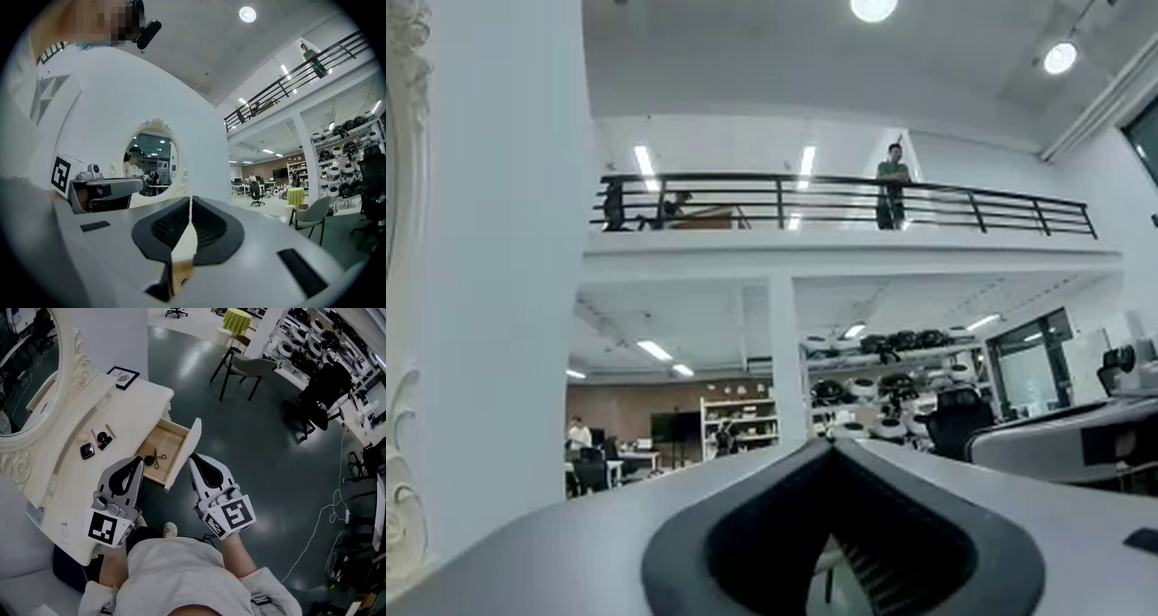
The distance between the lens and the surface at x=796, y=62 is 3.4 m.
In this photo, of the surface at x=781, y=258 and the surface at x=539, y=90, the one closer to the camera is the surface at x=539, y=90.
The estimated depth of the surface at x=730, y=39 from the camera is 3.3 m.
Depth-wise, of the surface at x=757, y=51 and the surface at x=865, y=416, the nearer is the surface at x=865, y=416.
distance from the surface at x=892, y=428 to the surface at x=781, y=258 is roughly 1.8 m
